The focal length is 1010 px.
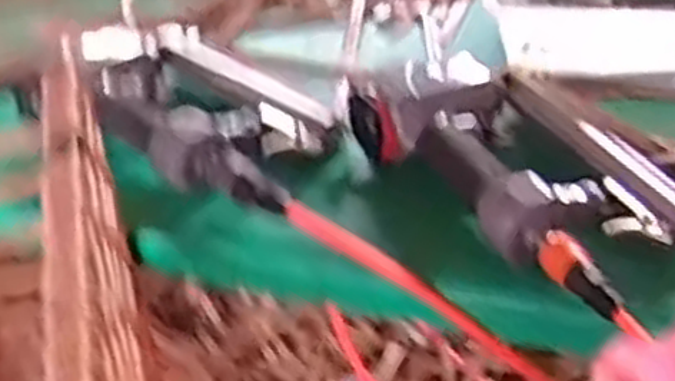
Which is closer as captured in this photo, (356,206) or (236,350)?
(356,206)

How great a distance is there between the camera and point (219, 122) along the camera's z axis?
2.626 feet

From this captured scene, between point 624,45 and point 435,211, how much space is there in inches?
8.82

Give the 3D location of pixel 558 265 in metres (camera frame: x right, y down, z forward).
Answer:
(0.138, 0.047, 0.625)

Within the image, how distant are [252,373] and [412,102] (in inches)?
26.66

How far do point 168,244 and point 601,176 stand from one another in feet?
1.04

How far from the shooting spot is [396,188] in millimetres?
730

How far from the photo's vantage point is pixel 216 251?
29.33 inches

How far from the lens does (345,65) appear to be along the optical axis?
0.90 metres

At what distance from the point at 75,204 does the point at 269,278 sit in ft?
0.72

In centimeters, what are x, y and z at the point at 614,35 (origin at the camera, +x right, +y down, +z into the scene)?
(22.0, -12.4, 78.5)

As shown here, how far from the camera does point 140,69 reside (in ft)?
2.93

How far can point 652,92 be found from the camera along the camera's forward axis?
83.2 centimetres

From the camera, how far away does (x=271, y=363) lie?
52.29 inches

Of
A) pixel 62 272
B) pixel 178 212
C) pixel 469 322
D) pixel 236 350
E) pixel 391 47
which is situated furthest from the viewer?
pixel 236 350

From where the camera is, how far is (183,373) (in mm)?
1325

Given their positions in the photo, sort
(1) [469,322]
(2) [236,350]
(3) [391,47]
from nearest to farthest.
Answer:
(1) [469,322] → (3) [391,47] → (2) [236,350]

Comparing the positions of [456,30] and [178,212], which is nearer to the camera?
[178,212]

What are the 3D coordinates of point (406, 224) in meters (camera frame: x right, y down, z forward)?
(0.048, 0.023, 0.702)

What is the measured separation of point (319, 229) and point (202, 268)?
0.10m

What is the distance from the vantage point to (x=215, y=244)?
745 mm

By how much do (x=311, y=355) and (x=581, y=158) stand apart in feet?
2.20

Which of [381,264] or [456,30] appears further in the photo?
[456,30]
